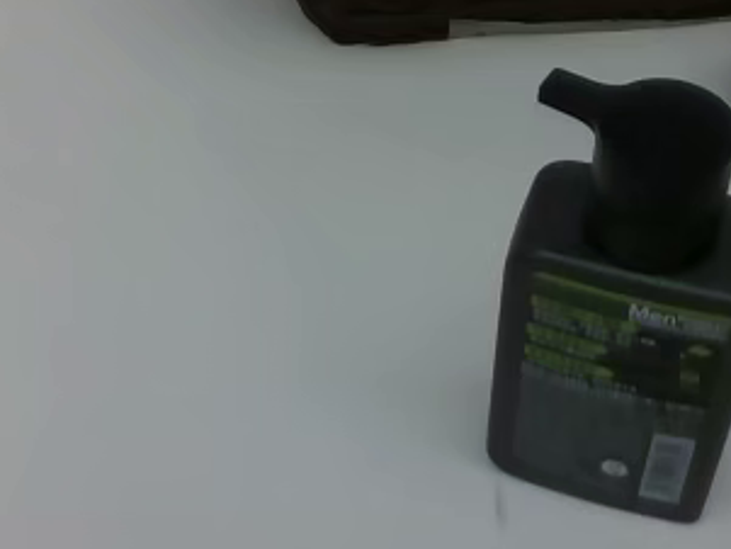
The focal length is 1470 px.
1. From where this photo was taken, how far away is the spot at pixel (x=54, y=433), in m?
0.432 m
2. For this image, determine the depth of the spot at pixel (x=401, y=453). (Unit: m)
0.428 m
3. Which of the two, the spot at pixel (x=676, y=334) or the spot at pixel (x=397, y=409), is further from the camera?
the spot at pixel (x=397, y=409)
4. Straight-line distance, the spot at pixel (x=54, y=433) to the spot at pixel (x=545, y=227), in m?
0.165 m
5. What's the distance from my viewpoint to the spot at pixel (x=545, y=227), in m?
0.355 m
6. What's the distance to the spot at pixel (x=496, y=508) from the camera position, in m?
0.417 m
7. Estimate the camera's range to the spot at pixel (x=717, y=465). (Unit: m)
0.394 m
